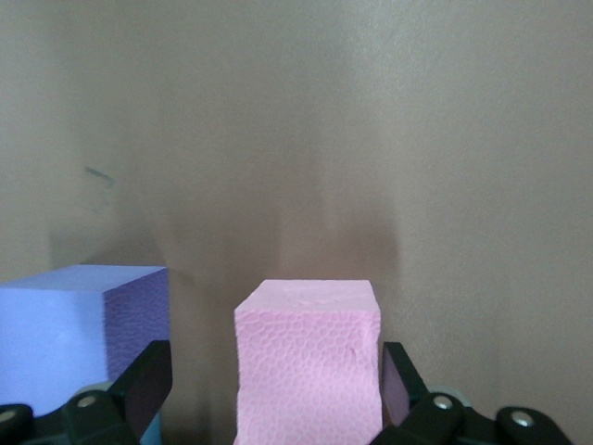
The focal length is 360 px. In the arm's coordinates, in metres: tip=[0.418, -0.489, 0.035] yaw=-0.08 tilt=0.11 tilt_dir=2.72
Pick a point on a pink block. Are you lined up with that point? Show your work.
Pink block: pixel (308, 362)
Spot straight below the gripper: (276, 362)
Gap right in the picture ~ 0.016 m
Gap up in the picture ~ 0.010 m
Picture right, in the arm's axes = (cos(yaw), sin(yaw)) = (cos(-0.08), sin(-0.08)) = (0.997, -0.080)
Picture up, in the arm's axes = (-sin(yaw), cos(yaw)) = (0.080, 0.997)
Move = gap right * picture right + gap up * picture up = 0.016 * (0.997, -0.080) + 0.010 * (0.080, 0.997) = (0.017, 0.009) m
Target = tip + move = (0.418, -0.489) + (0.017, 0.009) = (0.435, -0.480) m
Distance to move = sqrt(0.017**2 + 0.009**2) = 0.019 m
Lined up (within 0.02 m)? 0.019 < 0.02, so yes
